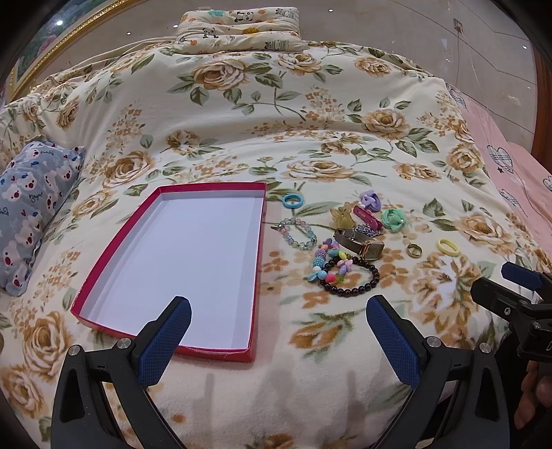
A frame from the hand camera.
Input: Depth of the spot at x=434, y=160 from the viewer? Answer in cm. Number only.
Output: 57.2
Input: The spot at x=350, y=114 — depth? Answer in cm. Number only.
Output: 63.8
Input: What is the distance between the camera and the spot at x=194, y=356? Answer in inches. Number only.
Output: 6.2
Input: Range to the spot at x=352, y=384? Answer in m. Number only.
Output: 0.135
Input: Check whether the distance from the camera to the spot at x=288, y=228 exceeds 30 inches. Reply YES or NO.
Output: NO.
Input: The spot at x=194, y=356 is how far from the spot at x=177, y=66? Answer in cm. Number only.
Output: 76.9
